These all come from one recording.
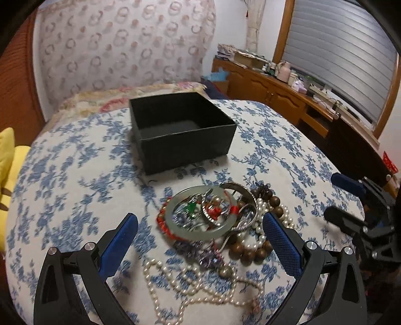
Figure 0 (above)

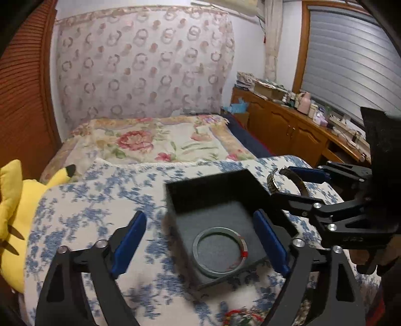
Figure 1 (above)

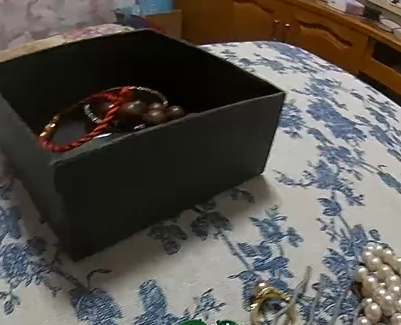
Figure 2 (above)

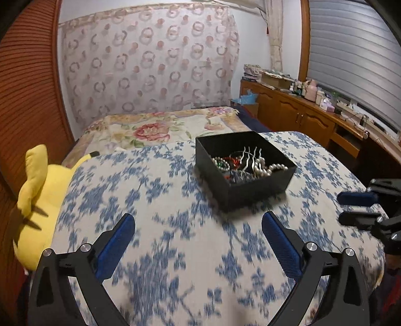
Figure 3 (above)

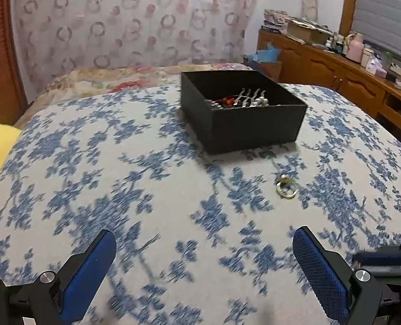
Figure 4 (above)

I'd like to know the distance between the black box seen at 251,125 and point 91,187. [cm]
18.0 centimetres
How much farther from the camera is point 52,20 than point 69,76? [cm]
23.2 centimetres.
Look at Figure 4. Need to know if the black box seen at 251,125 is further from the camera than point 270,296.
Yes
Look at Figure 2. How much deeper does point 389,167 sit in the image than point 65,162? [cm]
The gap is 14.8 centimetres.
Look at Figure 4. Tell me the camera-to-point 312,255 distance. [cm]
The camera is 8.4 centimetres from point 312,255.
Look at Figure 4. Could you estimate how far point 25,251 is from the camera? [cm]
About 13.6 centimetres.
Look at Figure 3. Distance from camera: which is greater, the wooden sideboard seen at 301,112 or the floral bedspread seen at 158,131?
My answer is the wooden sideboard.
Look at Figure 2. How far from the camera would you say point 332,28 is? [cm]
I'd say 128.2 centimetres.
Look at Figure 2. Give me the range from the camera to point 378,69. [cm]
Around 118.7 centimetres.
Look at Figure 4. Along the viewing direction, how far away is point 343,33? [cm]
I'd estimate 143.7 centimetres.
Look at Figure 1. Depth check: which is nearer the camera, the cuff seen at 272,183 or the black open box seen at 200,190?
The cuff is nearer the lens.
